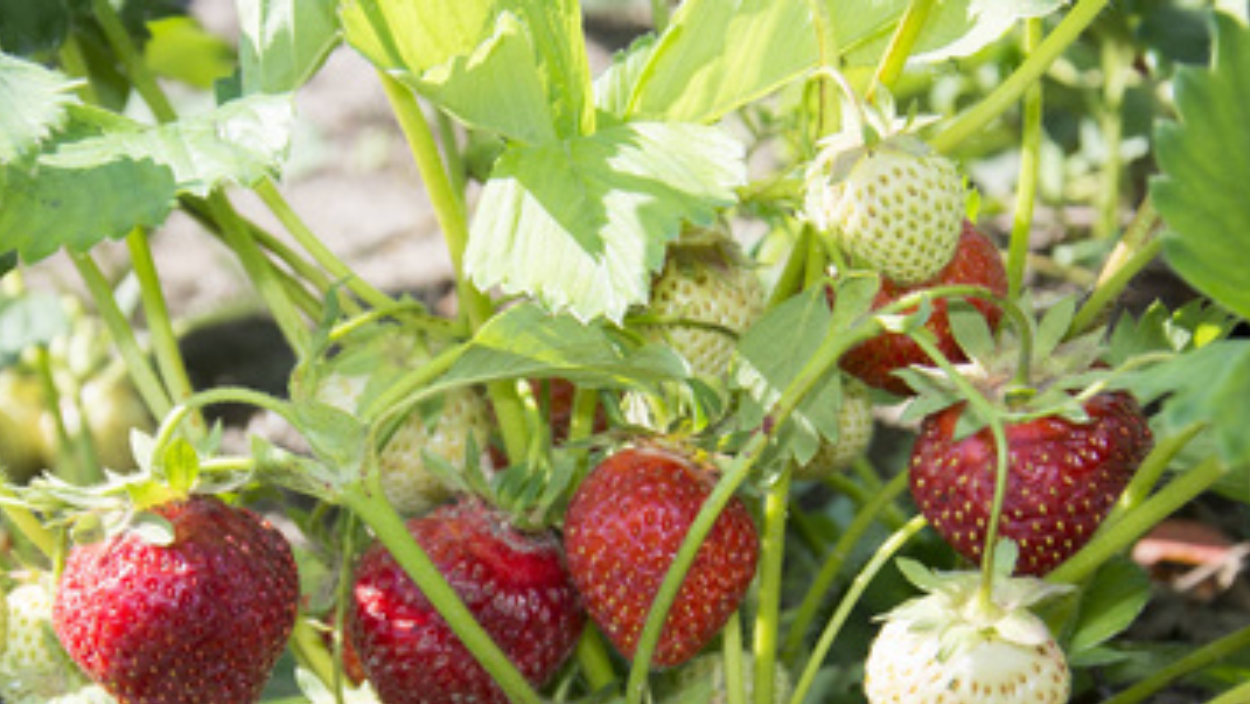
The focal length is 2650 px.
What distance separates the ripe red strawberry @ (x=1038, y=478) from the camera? about 36.6 centimeters
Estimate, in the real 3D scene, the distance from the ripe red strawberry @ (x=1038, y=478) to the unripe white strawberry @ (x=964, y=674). about 3.2 centimeters
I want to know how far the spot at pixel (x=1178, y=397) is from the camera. about 31.1 centimeters
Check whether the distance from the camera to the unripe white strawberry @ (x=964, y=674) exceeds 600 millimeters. nope
